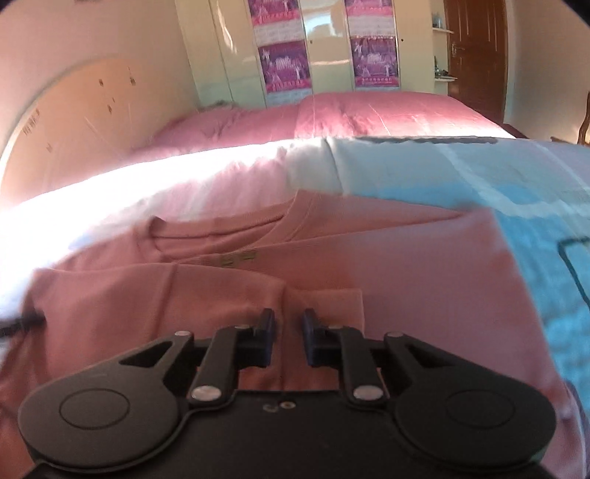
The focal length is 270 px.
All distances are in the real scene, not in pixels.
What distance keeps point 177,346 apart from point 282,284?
86 mm

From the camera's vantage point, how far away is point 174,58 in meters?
1.533

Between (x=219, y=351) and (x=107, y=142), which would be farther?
(x=107, y=142)

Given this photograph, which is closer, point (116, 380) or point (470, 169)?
point (116, 380)

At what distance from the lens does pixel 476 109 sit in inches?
85.28

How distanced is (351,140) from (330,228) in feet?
0.626

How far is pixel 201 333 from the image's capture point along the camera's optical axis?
0.146 metres

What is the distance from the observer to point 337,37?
163.1 cm

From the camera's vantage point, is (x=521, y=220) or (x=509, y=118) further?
(x=509, y=118)

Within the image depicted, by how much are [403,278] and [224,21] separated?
238.7cm

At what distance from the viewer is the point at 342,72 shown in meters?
1.844

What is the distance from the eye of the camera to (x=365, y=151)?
32.4cm

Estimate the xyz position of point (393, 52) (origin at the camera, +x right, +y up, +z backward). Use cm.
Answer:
(82.6, 162.5, -167.1)

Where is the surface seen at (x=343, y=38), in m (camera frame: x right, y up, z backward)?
(0.403, 1.680, -1.637)

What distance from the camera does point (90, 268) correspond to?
9.68 inches

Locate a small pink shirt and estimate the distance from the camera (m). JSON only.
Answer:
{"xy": [387, 258], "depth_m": 0.194}

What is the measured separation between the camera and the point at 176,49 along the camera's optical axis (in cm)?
154.3

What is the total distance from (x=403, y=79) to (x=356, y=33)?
562 mm
